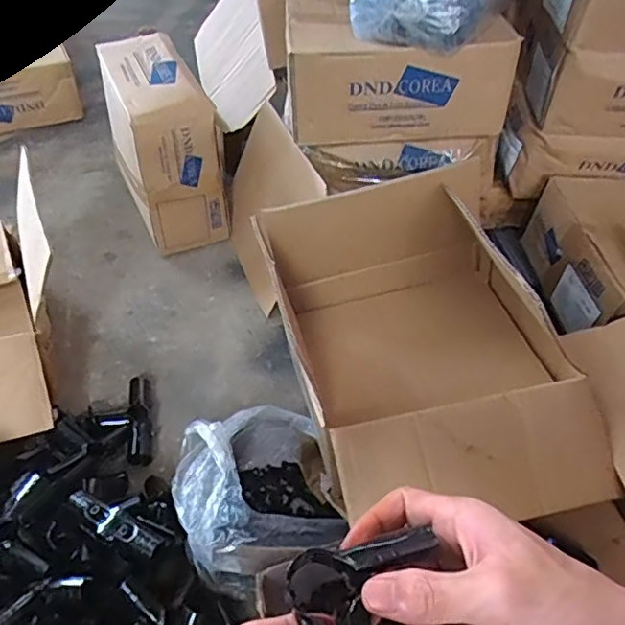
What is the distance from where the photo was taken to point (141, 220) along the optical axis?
3.874 feet

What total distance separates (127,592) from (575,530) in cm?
55.6

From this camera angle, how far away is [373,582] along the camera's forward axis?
0.904 feet

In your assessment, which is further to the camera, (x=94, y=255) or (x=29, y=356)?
(x=94, y=255)

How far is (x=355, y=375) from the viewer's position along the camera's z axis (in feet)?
2.57

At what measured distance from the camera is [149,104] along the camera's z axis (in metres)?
0.94

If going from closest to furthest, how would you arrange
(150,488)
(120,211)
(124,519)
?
1. (124,519)
2. (150,488)
3. (120,211)

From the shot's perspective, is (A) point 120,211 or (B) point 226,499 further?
(A) point 120,211

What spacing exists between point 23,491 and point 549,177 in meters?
0.89

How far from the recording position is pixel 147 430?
826 mm

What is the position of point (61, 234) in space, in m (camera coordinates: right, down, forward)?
(-0.492, -0.153, 1.137)

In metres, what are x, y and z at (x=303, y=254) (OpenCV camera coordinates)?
(-0.014, -0.091, 0.914)

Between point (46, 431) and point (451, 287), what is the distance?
0.62 metres

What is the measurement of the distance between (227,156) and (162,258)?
0.32 meters

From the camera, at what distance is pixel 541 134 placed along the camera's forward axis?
0.93 metres

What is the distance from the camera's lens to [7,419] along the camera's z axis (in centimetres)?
75.8

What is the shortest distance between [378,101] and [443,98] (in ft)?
0.32

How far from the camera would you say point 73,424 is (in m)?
0.78

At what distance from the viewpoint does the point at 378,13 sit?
785 mm

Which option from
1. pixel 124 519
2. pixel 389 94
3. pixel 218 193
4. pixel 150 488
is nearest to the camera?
pixel 124 519

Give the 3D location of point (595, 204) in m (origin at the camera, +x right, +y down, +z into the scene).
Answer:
(0.471, -0.179, 0.963)

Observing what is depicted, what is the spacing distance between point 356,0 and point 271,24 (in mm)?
302

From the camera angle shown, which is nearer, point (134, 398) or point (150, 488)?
point (150, 488)
